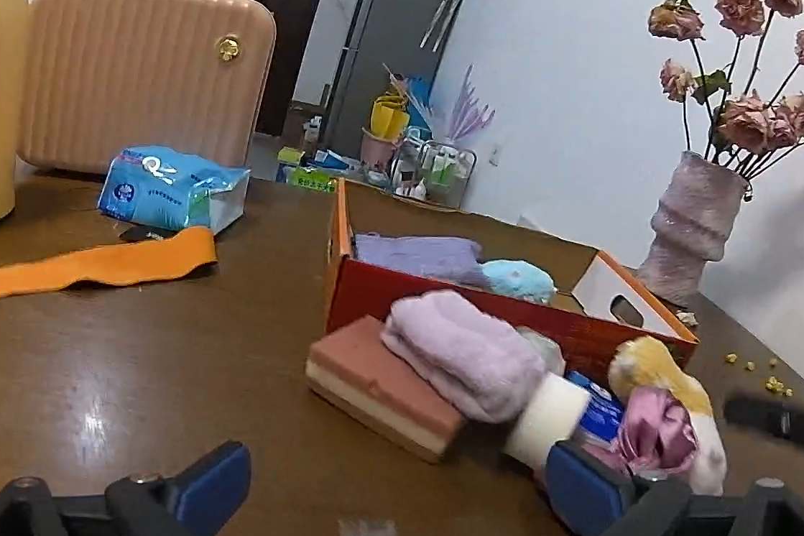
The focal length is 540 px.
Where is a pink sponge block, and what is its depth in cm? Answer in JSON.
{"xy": [375, 395], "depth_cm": 30.9}
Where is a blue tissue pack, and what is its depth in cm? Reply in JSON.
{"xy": [174, 190], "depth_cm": 46.8}
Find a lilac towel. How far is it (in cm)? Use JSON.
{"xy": [461, 356], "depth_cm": 30.1}
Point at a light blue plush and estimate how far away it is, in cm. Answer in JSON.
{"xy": [519, 278], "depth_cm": 54.7}
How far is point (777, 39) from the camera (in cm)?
78.3
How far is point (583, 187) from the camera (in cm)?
147.3
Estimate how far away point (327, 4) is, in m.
4.070
